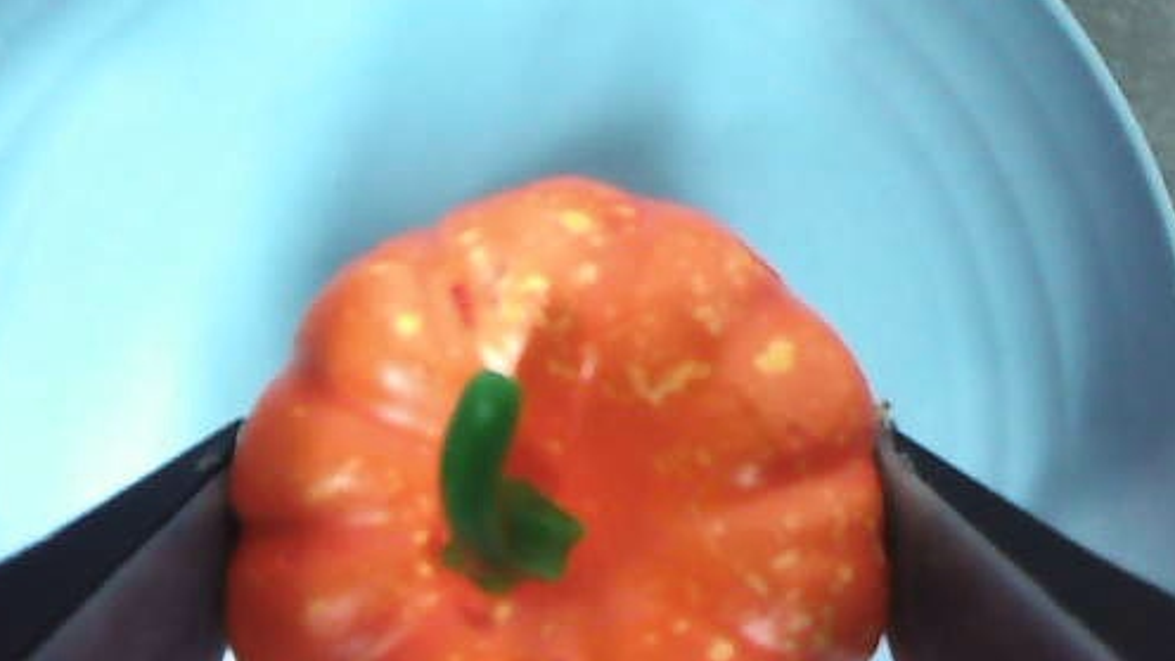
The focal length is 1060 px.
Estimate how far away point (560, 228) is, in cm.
11.6
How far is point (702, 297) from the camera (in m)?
0.112
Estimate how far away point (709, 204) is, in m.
0.168
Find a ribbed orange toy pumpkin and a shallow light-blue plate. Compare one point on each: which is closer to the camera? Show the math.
Ribbed orange toy pumpkin: pixel (564, 484), depth ≈ 10.7 cm
Shallow light-blue plate: pixel (67, 105), depth ≈ 15.5 cm
Depths: 10.7 < 15.5
Closer to the camera: ribbed orange toy pumpkin
